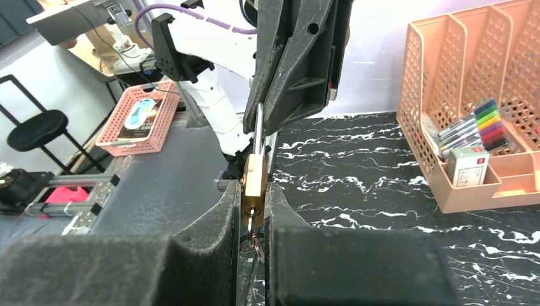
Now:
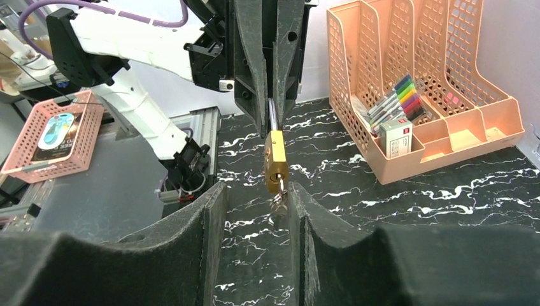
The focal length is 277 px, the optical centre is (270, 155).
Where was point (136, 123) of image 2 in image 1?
[209, 118]
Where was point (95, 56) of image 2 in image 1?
[185, 56]
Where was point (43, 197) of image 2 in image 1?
[123, 170]
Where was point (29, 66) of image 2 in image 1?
[125, 54]
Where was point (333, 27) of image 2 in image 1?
[412, 42]
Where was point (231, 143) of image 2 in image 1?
[290, 145]
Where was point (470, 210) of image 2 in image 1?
out of view
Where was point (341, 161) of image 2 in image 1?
[400, 181]
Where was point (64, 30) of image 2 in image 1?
[162, 32]
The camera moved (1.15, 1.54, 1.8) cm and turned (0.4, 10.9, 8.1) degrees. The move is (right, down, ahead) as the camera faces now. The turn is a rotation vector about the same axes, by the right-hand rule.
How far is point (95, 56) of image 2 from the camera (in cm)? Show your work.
Same point in image 1: (185, 56)
Lens distortion: small
With the camera's turn undone = (185, 56) rotated by (-0.4, -10.9, -8.1) degrees = (109, 68)
Disparity in x = 109 - 95 = 14 px
Pixels from centre = 109 - 270 = -161 px
Depth = (focal length · move right - pixels from centre · move ahead) / disparity = (277 · 1.15 - (-161) · 1.8) / 14 = (318.55 - (-289.8)) / 14 = 608.35 / 14 = 43.5 cm
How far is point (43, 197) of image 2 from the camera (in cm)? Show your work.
Same point in image 1: (123, 170)
Lens distortion: small
With the camera's turn undone = (123, 170) rotated by (-0.4, -10.9, -8.1) degrees = (51, 201)
Disparity in x = 51 - 43 = 8 px, too small to triangulate
Estimated depth ≈ 79.0 cm
